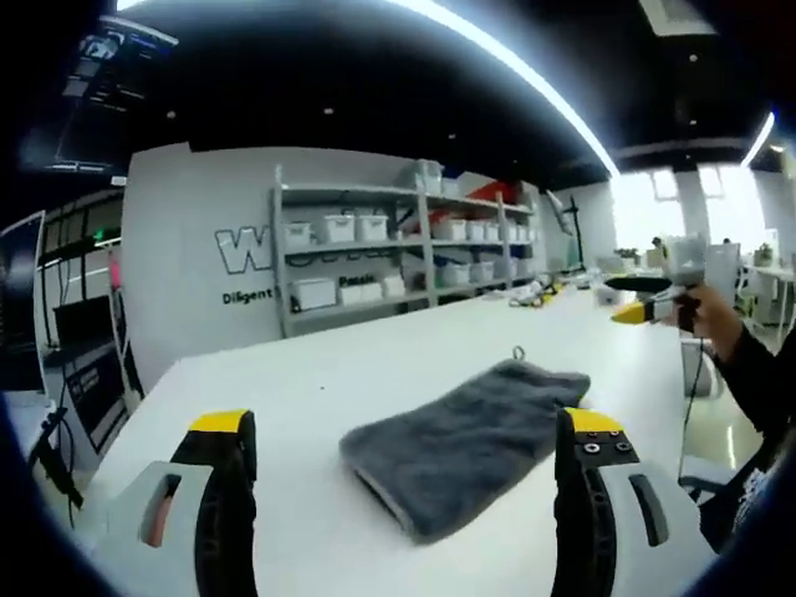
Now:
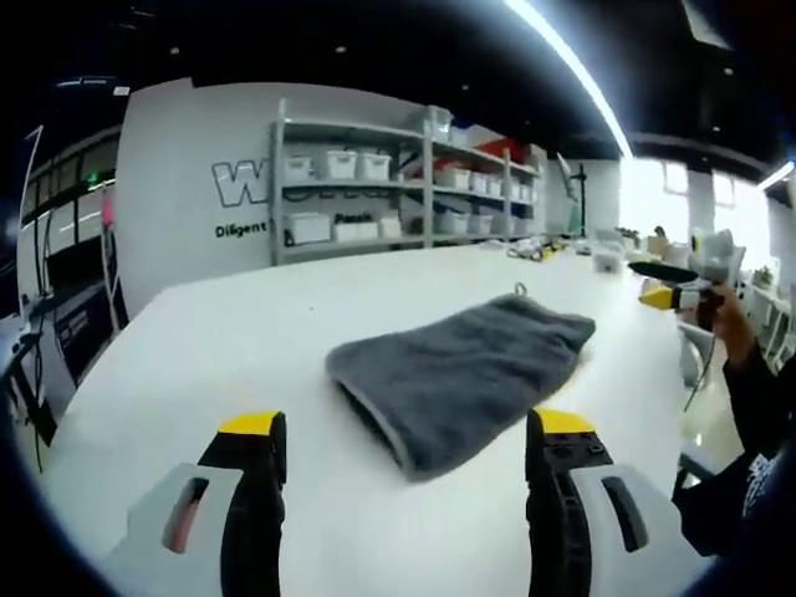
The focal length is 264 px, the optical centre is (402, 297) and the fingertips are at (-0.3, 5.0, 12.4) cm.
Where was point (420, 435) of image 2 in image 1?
[424, 512]
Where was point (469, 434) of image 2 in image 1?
[467, 506]
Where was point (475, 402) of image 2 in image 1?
[473, 478]
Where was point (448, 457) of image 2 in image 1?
[448, 524]
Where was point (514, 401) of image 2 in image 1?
[509, 472]
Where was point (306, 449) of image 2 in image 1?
[322, 527]
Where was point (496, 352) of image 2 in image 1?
[494, 426]
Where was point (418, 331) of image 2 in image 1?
[422, 410]
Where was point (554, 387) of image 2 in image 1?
[548, 451]
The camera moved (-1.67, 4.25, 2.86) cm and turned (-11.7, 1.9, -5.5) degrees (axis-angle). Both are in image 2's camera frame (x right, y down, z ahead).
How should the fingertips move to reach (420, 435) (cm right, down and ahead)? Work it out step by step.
Match in image 1: (424, 512)
Lens distortion: too large to triangulate
Depth ≈ 16.7 cm
Right of the camera ≈ 1.3 cm
Down from the camera ≈ 9.7 cm
Offset = (right, down, depth) - fingertips = (1.3, 9.7, 16.7) - (-0.3, 5.0, 12.4) = (1.6, 4.7, 4.3) cm
Between the fingers? no
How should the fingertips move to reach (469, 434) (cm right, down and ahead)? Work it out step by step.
Match in image 1: (467, 506)
Lens distortion: too large to triangulate
Depth ≈ 17.5 cm
Right of the camera ≈ 5.0 cm
Down from the camera ≈ 10.3 cm
Offset = (right, down, depth) - fingertips = (5.0, 10.3, 17.5) - (-0.3, 5.0, 12.4) = (5.3, 5.3, 5.1) cm
Between the fingers? no
